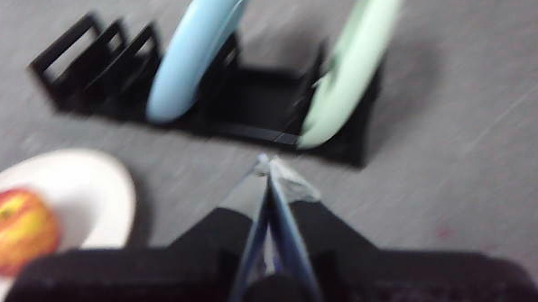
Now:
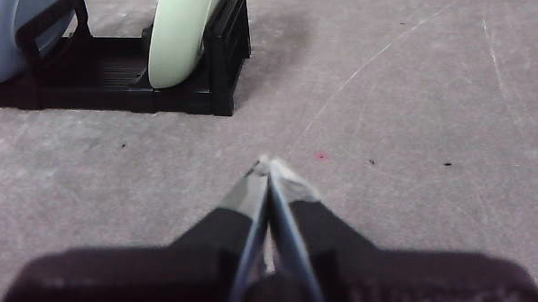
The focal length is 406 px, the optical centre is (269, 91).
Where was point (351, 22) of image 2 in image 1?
[487, 57]
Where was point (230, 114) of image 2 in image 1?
[361, 167]
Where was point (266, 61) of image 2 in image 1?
[397, 104]
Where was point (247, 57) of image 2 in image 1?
[376, 100]
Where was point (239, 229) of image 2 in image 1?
on the gripper
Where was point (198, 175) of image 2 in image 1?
hidden
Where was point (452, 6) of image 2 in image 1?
out of view
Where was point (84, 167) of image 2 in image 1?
hidden
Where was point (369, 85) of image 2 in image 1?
[500, 149]
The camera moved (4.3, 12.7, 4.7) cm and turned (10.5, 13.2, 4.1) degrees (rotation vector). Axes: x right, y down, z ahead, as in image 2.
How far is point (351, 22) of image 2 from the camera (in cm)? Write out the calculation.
In image 1: (487, 57)
Lens distortion: small
Corrected for the turn = (487, 57) rotated by (-10.5, -13.2, -4.1) degrees = (378, 121)
Parallax in y = 121 - 22 = 99 px
Pixels from centre = 121 - 91 = 30 px
Depth = (focal length · move down - pixels from centre · move ahead) / parallax = (406 · 12.7 - 30 · 4.7) / 99 = (5156.2 - 141) / 99 = 5015.2 / 99 = 50.7 cm
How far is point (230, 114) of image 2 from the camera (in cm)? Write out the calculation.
In image 1: (361, 167)
Lens distortion: small
Corrected for the turn = (361, 167) rotated by (-10.5, -13.2, -4.1) degrees = (276, 241)
Parallax in y = 241 - 114 = 127 px
Pixels from centre = 241 - 91 = 150 px
Depth = (focal length · move down - pixels from centre · move ahead) / parallax = (406 · 12.7 - 150 · 4.7) / 127 = (5156.2 - 705) / 127 = 4451.2 / 127 = 35.0 cm
